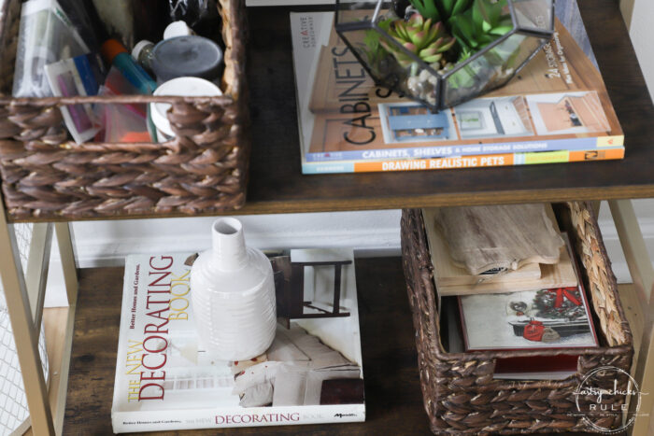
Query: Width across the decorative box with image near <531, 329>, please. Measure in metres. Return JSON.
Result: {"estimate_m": 0.135}
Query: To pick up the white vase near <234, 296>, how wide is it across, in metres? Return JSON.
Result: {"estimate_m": 0.081}
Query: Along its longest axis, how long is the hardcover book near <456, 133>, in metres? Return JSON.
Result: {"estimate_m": 0.283}
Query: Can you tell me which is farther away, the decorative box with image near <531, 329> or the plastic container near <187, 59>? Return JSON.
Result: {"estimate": "decorative box with image"}
